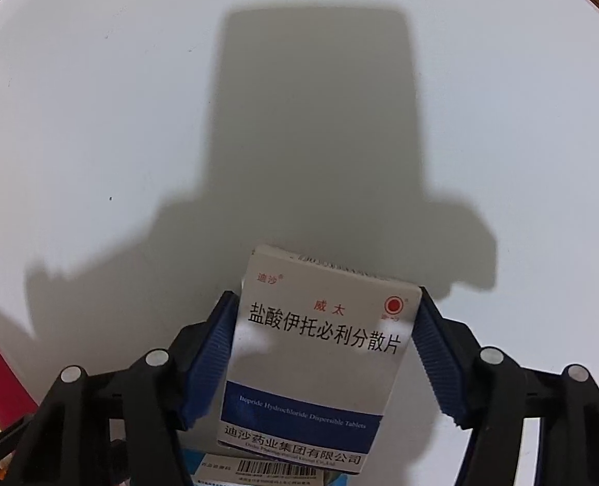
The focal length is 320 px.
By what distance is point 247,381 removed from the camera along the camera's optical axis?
4.20 inches

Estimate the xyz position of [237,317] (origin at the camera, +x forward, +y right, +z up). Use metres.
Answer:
(0.108, -0.022, -0.026)

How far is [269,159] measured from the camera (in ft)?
0.412

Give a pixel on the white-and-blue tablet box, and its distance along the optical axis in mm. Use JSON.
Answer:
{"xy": [321, 365], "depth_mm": 104}

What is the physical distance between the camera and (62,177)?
13.6 centimetres

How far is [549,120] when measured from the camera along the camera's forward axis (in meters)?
0.113

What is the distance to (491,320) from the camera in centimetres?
11.8

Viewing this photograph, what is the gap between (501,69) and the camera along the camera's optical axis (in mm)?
114

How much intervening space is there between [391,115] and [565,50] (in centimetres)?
12.8

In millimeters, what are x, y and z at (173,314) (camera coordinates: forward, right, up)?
(131, -56, -32)

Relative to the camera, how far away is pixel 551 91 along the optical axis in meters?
0.111

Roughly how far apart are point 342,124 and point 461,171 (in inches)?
2.12

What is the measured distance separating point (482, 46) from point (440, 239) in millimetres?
100

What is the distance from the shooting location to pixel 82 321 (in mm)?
137

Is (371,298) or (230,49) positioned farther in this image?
(230,49)

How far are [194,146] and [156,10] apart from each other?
0.094m

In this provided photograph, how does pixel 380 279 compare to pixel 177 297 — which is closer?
pixel 380 279
